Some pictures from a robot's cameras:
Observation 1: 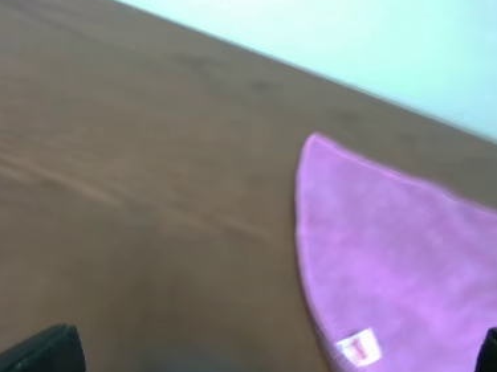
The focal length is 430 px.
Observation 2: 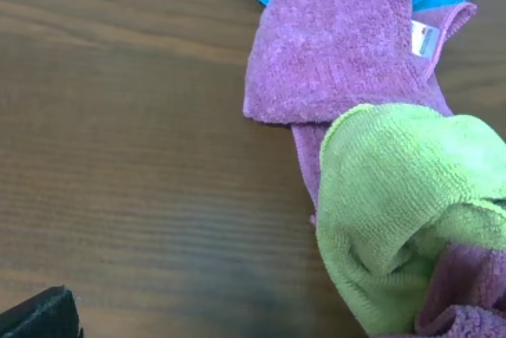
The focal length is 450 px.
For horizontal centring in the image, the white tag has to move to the left.
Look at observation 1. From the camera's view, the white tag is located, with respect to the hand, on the right.
